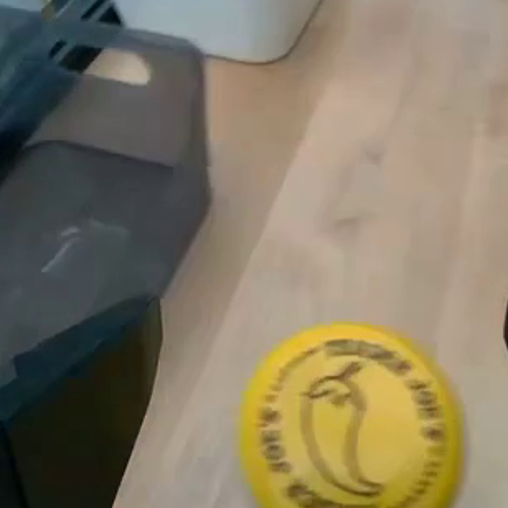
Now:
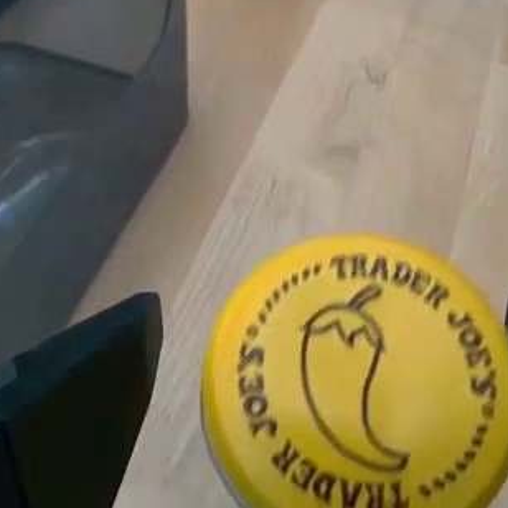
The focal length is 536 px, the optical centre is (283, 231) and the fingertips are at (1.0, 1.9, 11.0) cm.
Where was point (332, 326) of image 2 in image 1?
[327, 392]
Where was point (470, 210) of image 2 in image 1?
[460, 270]
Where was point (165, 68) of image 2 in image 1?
[192, 167]
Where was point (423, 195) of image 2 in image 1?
[417, 259]
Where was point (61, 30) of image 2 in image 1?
[101, 130]
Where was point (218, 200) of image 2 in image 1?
[239, 274]
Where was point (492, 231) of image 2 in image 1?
[480, 289]
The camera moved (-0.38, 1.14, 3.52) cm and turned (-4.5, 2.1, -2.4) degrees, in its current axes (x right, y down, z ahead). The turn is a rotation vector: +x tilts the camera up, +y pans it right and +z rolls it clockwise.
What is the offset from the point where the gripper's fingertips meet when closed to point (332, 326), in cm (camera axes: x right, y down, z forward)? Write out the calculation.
Same point in image 1: (327, 392)
Lens distortion: small
Corrected for the turn = (327, 392) rotated by (4.5, -2.1, 2.4) degrees = (301, 348)
Shift in x = 301 - 332 = -31 px
Pixels from centre = 301 - 283 = 18 px
Depth = (focal length × move right - pixels from centre × move ahead) / shift = (536 × (-0.38) - 18 × 3.52) / (-31) = (-203.68 - 63.36) / (-31) = -267.04 / (-31) = 8.6 cm
Right of the camera = (x - centre x) × depth / focal length = (332 - 283) × 8.6 / 536 = 0.8 cm
Down from the camera = (y - centre y) × depth / focal length = (326 - 231) × 8.6 / 536 = 1.5 cm
From the fingertips = (right, down, depth) - fingertips = (0.8, 1.5, 8.6) - (1.0, 1.9, 11.0) = (-0.2, -0.4, -2.4) cm
Is that point where the fingertips would close? maybe
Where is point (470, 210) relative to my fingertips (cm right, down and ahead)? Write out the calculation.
Same point in image 1: (460, 270)
Lens distortion: small
Corrected for the turn = (460, 270) rotated by (4.5, -2.1, 2.4) degrees = (437, 234)
Shift in x = 437 - 470 = -33 px
Pixels from centre = 437 - 283 = 154 px
Depth = (focal length × move right - pixels from centre × move ahead) / shift = (536 × (-0.38) - 154 × 3.52) / (-33) = (-203.68 - 542.08) / (-33) = -745.76 / (-33) = 22.6 cm
Right of the camera = (x - centre x) × depth / focal length = (470 - 283) × 22.6 / 536 = 7.9 cm
Down from the camera = (y - centre y) × depth / focal length = (210 - 231) × 22.6 / 536 = -0.9 cm
From the fingertips = (right, down, depth) - fingertips = (7.9, -0.9, 22.6) - (1.0, 1.9, 11.0) = (6.9, -2.8, 11.6) cm
Is that point where the fingertips would close? no
